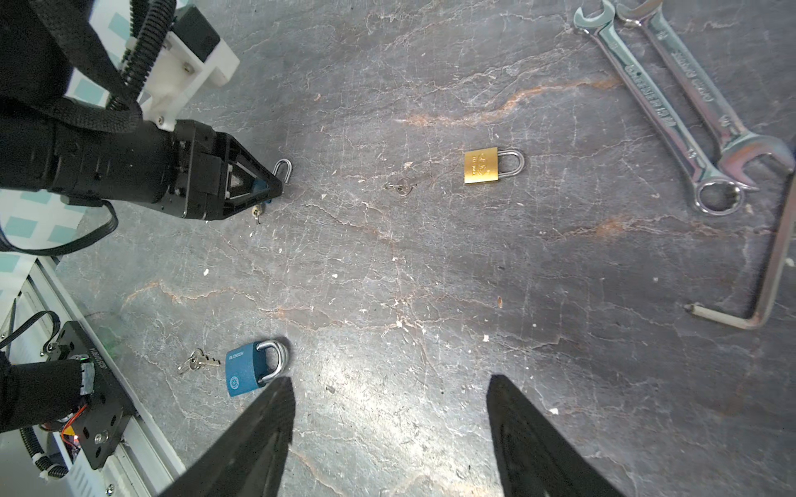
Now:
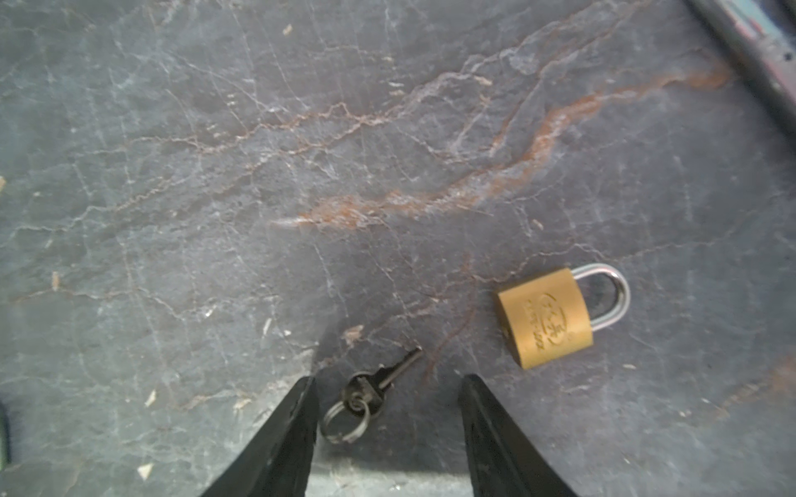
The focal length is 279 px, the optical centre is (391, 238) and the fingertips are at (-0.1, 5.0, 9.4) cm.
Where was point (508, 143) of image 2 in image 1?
[494, 102]
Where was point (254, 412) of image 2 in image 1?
[364, 184]
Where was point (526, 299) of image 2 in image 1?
[473, 155]
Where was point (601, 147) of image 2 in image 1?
[537, 108]
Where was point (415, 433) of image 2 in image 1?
[417, 207]
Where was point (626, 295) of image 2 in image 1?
[520, 165]
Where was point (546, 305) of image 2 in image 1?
[481, 159]
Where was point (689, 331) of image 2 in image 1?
[556, 195]
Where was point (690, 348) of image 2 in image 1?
[555, 203]
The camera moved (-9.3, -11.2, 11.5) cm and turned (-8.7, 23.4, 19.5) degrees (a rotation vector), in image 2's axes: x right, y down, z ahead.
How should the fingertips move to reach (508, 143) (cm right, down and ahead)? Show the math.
Match in image 1: (494, 102)
Lens distortion: small
Without the rotation = (494, 102) rotated by (8.7, -23.4, -19.5) degrees = (320, 41)
Disparity in x = 320 − 508 = -188 px
Pixels from centre = 320 − 391 = -71 px
Depth = (focal length × move right − pixels from centre × move ahead) / disparity = (279 × (-9.3) − (-71) × 11.5) / (-188) = (-2594.7 − (-816.5)) / (-188) = -1778.2 / (-188) = 9.5 cm
Right of the camera ≈ 4.0 cm
Down from the camera ≈ -3.0 cm
Offset = (right, down, depth) − fingertips = (4.0, -3.0, 9.5) − (-0.1, 5.0, 9.4) = (4.1, -8.0, 0.1) cm
Would closing now pinch that exact spot? no
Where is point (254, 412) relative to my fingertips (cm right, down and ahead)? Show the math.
Match in image 1: (364, 184)
Lens distortion: small
Without the rotation = (364, 184) rotated by (8.7, -23.4, -19.5) degrees = (205, 163)
Disparity in y = 163 − 412 = -249 px
Pixels from centre = 163 − 238 = -75 px
Depth = (focal length × move down − pixels from centre × move ahead) / disparity = (279 × (-11.2) − (-75) × 11.5) / (-249) = (-3124.8 − (-862.5)) / (-249) = -2262.3 / (-249) = 9.1 cm
Right of the camera ≈ -4.5 cm
Down from the camera ≈ 5.3 cm
Offset = (right, down, depth) − fingertips = (-4.5, 5.3, 9.1) − (-0.1, 5.0, 9.4) = (-4.4, 0.3, -0.3) cm
Would closing now pinch that exact spot? maybe
